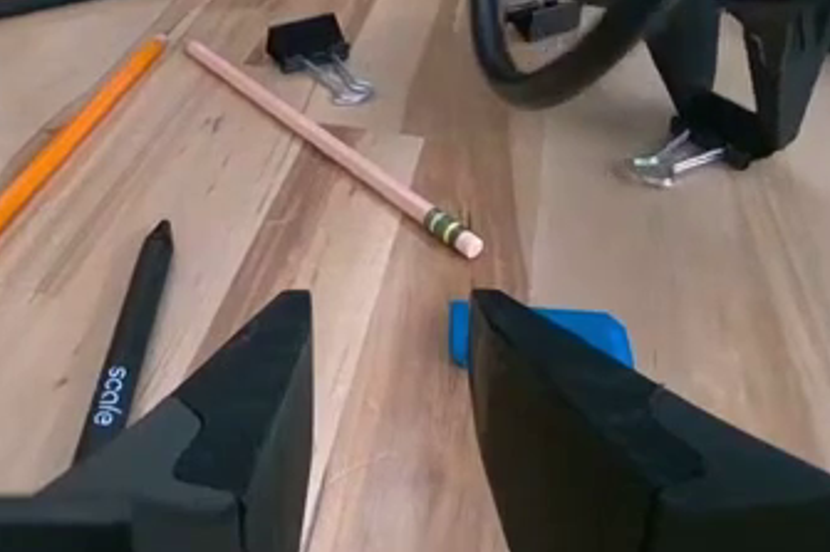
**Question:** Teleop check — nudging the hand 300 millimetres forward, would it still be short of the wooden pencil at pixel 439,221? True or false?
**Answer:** False

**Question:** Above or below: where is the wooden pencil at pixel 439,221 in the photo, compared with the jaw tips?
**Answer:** Above

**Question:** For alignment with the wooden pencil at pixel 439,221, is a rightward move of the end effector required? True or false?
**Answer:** True

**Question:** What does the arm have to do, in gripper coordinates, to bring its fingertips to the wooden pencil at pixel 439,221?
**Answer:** Right 25 millimetres / down 46 millimetres / forward 139 millimetres

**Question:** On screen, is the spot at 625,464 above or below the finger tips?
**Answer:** Below

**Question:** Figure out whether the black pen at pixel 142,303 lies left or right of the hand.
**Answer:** Left

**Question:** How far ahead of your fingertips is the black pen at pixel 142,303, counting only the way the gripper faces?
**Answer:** Approx. 107 millimetres

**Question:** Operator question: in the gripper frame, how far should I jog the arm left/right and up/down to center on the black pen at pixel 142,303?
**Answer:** Left 63 millimetres / down 58 millimetres

